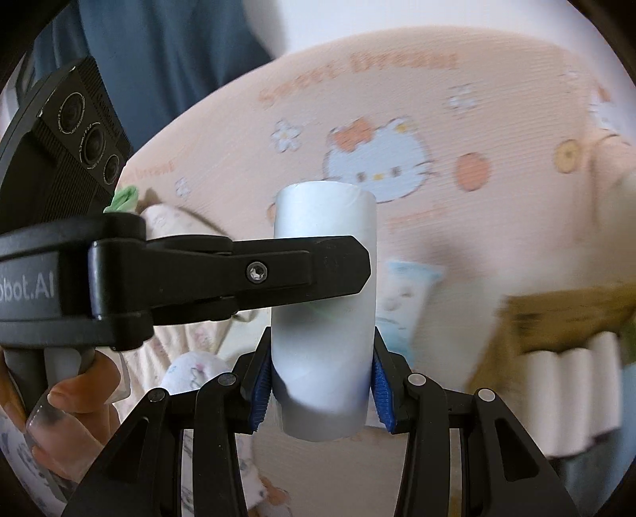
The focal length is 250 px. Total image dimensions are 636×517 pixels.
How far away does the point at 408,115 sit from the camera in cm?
28.0

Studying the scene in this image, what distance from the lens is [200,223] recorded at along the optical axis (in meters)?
0.497

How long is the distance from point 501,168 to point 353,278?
0.354 metres

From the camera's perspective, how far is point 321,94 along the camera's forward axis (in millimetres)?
298

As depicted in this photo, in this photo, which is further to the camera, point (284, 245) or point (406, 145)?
point (406, 145)

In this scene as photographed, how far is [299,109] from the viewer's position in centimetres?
31.9

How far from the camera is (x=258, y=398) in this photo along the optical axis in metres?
0.074

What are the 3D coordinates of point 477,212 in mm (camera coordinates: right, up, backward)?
(249, 83, -313)

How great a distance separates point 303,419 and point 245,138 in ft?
1.363

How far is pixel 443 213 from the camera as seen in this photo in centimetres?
33.7

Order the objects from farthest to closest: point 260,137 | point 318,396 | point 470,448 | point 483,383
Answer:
point 260,137 > point 483,383 > point 318,396 > point 470,448

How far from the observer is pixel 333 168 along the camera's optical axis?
1.176 ft

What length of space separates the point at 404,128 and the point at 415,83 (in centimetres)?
7.4

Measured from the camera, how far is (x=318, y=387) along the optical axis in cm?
8.6

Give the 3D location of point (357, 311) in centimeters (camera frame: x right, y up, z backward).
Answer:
(1.6, -1.7, -9.0)

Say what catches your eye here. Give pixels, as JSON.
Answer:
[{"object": "blue-clothed person", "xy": [167, 51]}, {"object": "box", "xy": [564, 310]}]

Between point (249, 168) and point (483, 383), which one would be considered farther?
point (249, 168)

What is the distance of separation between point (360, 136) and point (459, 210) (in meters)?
0.188
